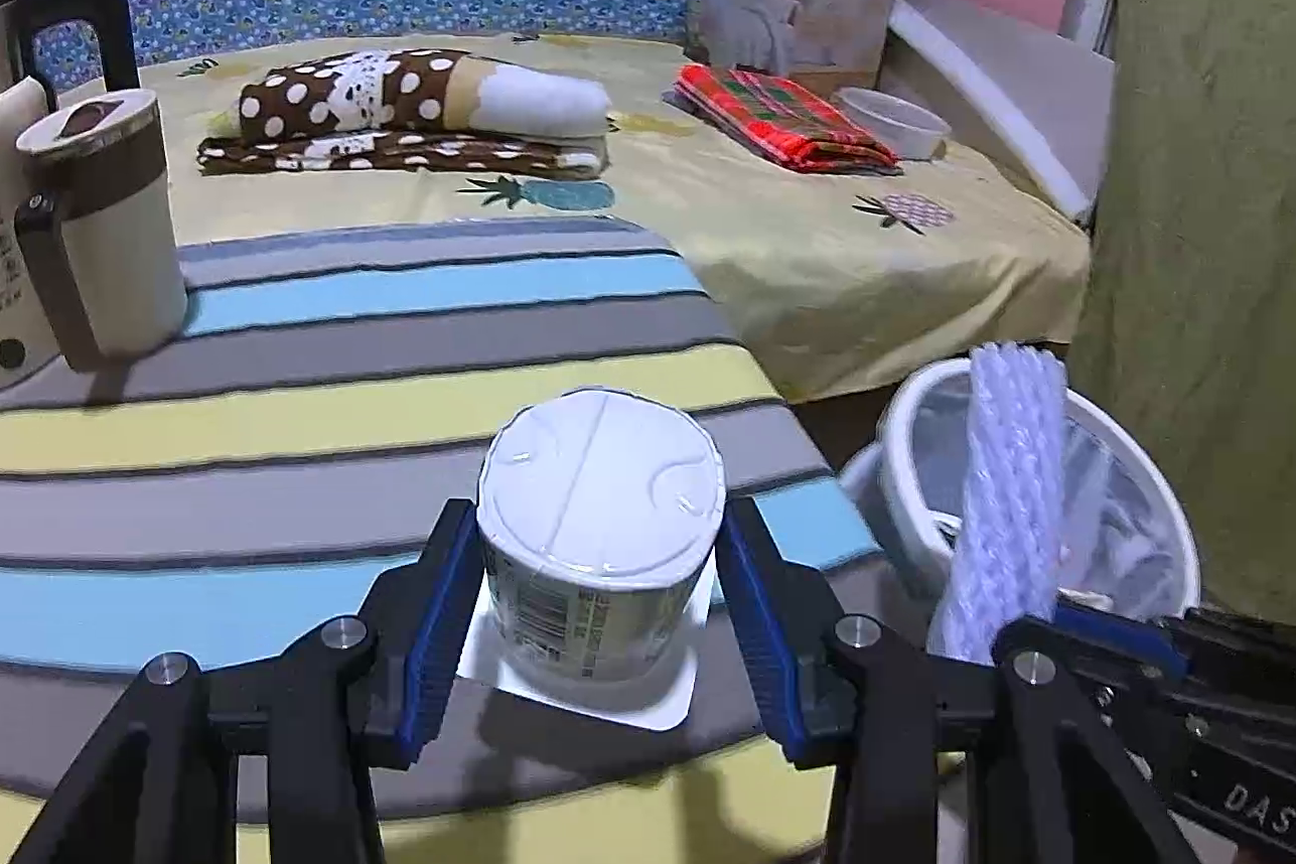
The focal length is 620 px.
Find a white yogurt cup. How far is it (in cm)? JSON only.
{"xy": [599, 553], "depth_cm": 10.1}
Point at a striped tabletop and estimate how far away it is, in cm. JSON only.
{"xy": [206, 452], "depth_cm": 24.2}
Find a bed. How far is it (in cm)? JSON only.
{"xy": [813, 242], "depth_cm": 66.3}
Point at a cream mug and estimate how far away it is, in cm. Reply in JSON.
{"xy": [106, 222], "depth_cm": 22.7}
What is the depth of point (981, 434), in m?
0.157
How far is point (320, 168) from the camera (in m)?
0.659
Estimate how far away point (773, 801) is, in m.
0.161
